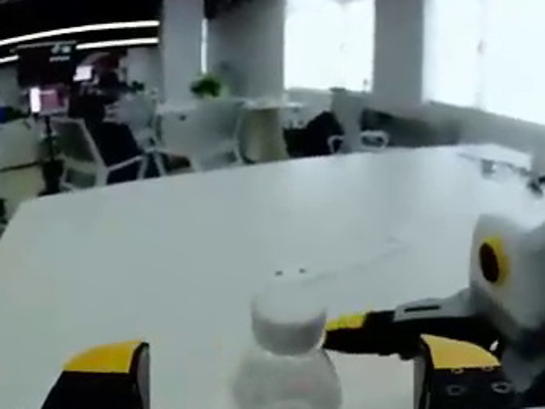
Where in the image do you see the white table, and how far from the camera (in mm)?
(159, 256), 517 mm

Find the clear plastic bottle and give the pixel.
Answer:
(287, 398)

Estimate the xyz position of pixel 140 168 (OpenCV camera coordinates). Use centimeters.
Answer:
(-82.3, -22.1, 197.7)

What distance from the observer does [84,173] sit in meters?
1.83

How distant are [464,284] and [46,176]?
3999mm

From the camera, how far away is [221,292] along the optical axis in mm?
433

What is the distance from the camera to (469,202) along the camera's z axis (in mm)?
763

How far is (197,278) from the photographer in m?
0.46

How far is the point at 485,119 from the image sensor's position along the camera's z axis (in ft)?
6.83

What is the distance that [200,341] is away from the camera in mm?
344

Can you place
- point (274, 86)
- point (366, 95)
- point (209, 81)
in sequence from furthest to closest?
point (274, 86), point (209, 81), point (366, 95)

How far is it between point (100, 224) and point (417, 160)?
1051 mm

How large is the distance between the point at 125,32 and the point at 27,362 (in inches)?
237.54

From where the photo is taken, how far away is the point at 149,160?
2.12 meters

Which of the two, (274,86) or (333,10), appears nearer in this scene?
(333,10)

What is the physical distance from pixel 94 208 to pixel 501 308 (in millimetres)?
762

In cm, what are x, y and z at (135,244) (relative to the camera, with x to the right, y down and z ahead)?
(-23.6, 7.0, 54.5)

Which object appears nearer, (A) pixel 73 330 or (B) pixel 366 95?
(A) pixel 73 330

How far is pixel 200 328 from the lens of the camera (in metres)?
0.36
